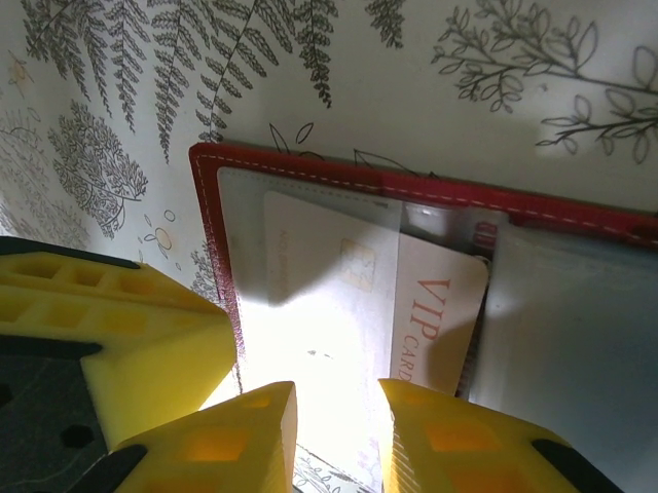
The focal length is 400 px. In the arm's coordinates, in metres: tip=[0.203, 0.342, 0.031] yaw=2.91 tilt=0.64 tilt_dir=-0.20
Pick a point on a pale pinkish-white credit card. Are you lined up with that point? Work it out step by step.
Pale pinkish-white credit card: at (411, 298)
Spot straight below the gripper: (368, 365)
Gap right in the image ≈ 0.011 m
Gap up in the image ≈ 0.025 m
Image right, in the arm's axes = (cos(yaw), sin(yaw)) = (cos(2.91), sin(2.91)) = (-0.973, 0.230)
Image up, in the arm's axes = (-sin(yaw), cos(yaw)) = (-0.230, -0.973)
Move = gap right × image right + gap up × image up = 0.011 × (-0.973, 0.230) + 0.025 × (-0.230, -0.973) = (-0.016, -0.022) m
Goal = tip + move = (0.203, 0.342) + (-0.016, -0.022) = (0.187, 0.320) m
Length of the move = √((-0.016)² + (-0.022)²) = 0.027 m
Lined up (within 0.02 m)? 0.027 ≥ 0.02, so no
